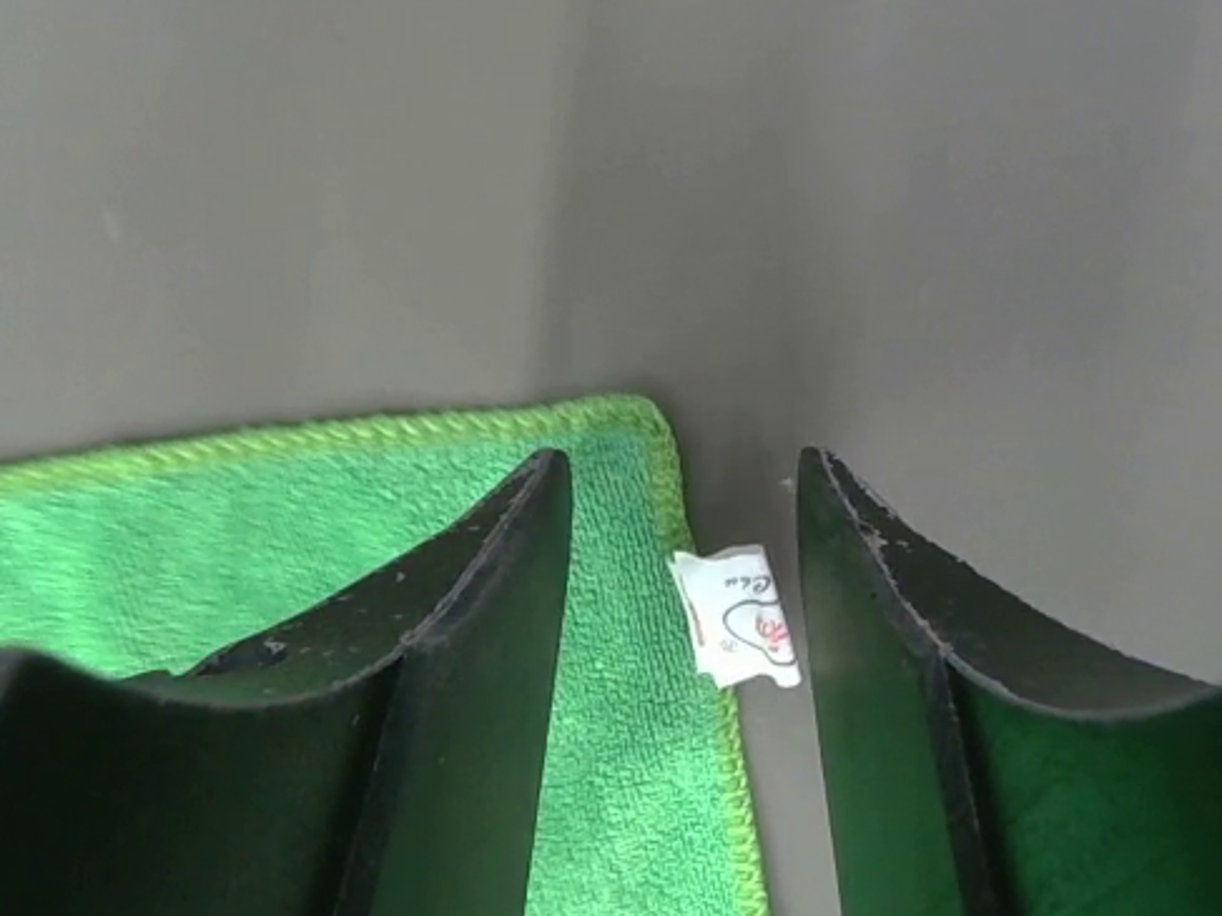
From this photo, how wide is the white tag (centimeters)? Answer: Roughly 1.5 centimeters
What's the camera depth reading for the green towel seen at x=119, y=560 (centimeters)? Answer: Roughly 16.2 centimeters
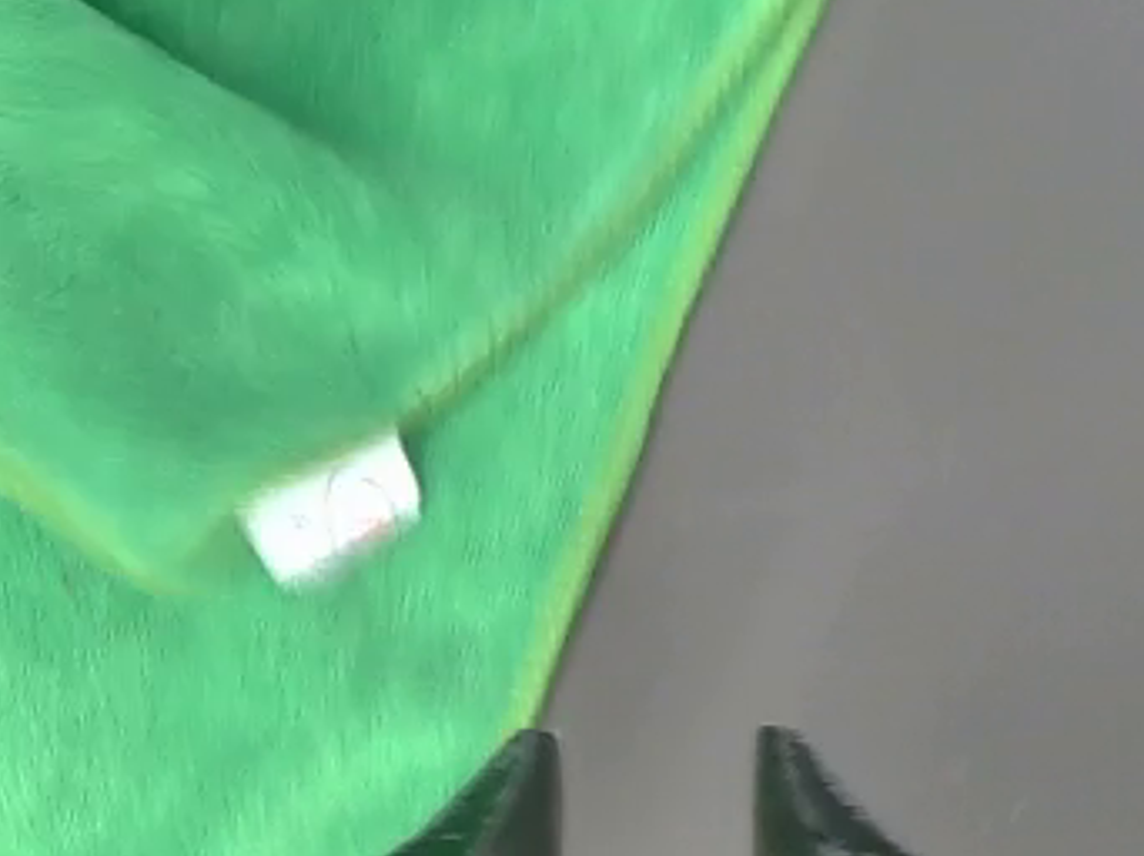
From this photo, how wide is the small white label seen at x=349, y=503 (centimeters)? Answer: Roughly 1.5 centimeters
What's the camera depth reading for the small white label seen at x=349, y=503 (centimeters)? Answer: Roughly 20.7 centimeters
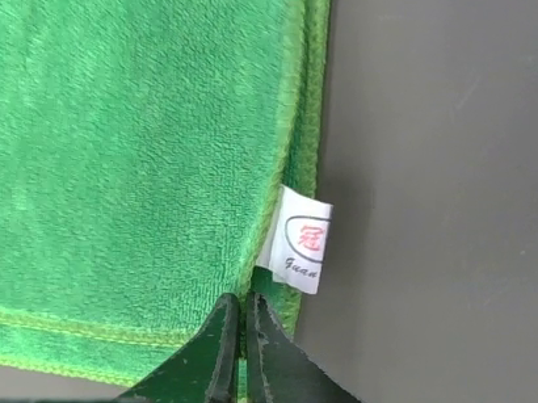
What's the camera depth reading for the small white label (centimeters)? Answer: Roughly 14.6 centimeters
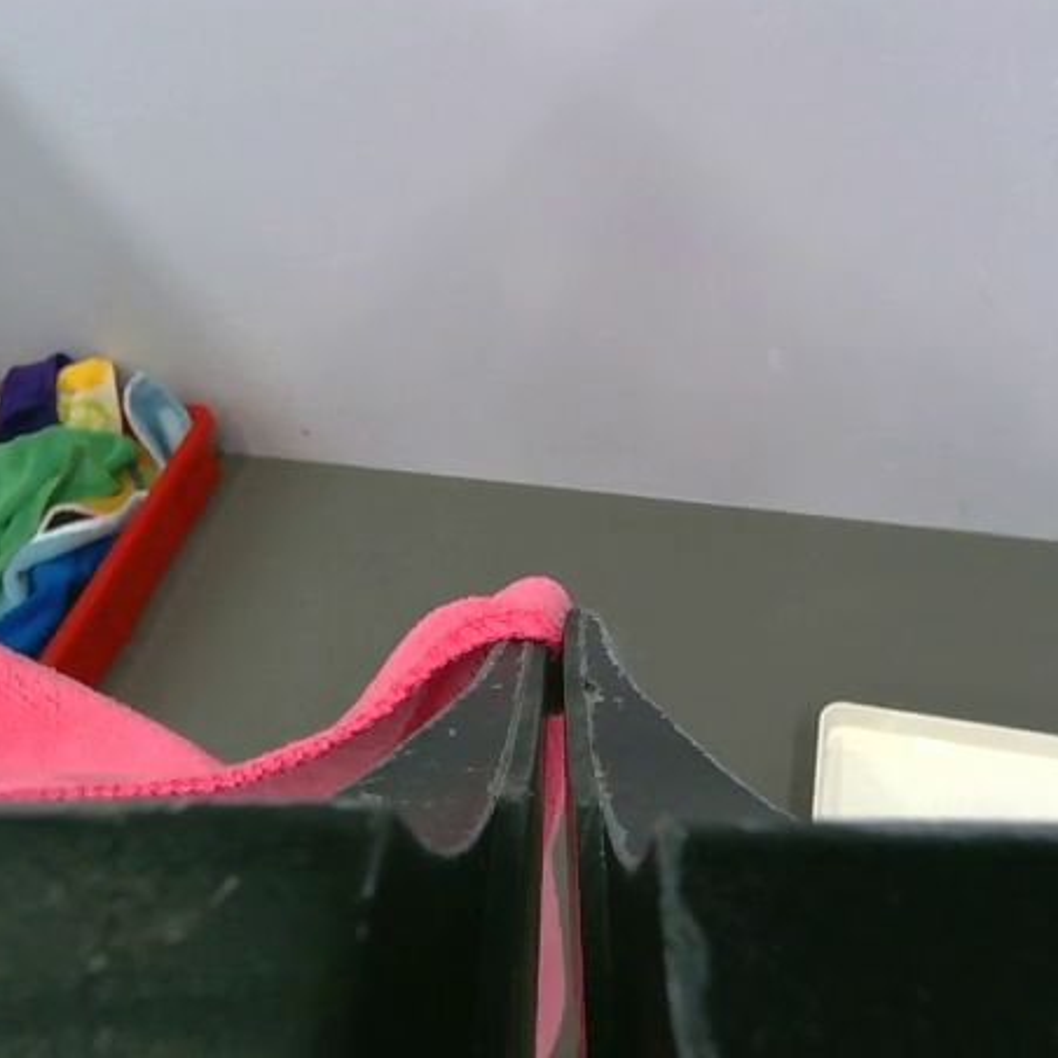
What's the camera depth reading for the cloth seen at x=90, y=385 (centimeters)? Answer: Roughly 85.2 centimeters
